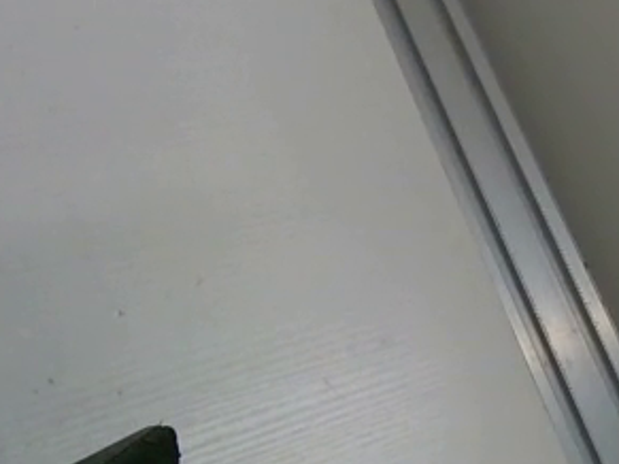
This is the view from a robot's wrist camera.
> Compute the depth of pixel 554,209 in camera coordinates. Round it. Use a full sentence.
Pixel 554,209 has a depth from the camera of 18 inches.
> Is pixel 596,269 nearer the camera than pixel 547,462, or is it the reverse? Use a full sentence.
Of pixel 596,269 and pixel 547,462, the shallower in depth is pixel 547,462.
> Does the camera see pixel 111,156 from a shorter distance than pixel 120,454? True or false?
False.
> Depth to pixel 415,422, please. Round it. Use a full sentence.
From the viewpoint of this photo, pixel 415,422 is 15 inches away.
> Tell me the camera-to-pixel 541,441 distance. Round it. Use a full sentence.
The camera is separated from pixel 541,441 by 15 inches.
